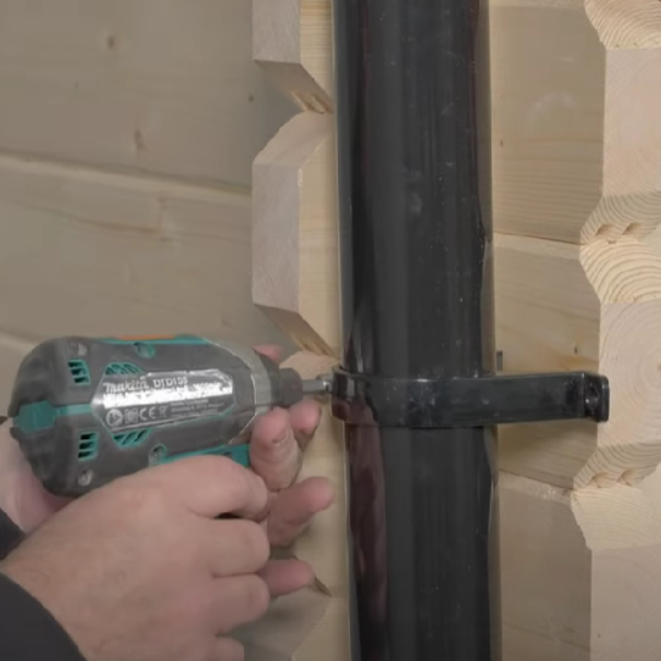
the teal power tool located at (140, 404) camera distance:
34.6 inches
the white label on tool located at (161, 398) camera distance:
34.8 inches
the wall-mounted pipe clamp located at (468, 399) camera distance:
35.0 inches
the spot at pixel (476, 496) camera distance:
35.5 inches
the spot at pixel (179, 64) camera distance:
46.1 inches
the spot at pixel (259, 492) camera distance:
36.1 inches
